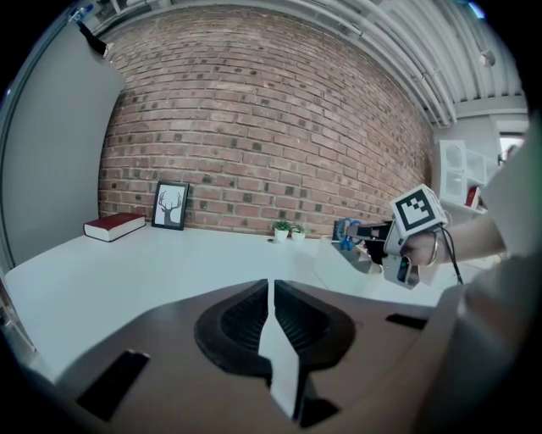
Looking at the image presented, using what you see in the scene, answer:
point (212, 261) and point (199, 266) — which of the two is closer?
point (199, 266)

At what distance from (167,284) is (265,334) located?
0.219m

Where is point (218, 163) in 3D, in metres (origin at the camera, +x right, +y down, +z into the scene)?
(-0.231, -0.237, 0.517)

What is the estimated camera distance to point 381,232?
19.4cm

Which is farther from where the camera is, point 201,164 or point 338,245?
point 201,164

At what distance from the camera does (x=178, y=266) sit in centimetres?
27.2

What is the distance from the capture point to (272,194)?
596mm

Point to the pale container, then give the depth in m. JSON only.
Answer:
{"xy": [340, 264], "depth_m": 0.254}

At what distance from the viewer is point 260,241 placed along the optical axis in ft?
1.748

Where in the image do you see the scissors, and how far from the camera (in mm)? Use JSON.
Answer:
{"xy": [346, 246], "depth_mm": 290}

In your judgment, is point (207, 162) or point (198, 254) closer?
point (198, 254)

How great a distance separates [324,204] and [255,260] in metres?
0.493

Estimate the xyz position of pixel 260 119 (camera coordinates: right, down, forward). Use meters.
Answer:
(-0.047, -0.453, 0.513)

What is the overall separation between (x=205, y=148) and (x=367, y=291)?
0.731 m

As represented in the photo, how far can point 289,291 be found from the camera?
0.280 feet

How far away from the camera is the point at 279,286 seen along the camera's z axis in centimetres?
9.7

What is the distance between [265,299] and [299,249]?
0.427 m

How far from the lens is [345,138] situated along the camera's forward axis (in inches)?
24.43

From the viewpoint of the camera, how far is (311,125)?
0.565 metres
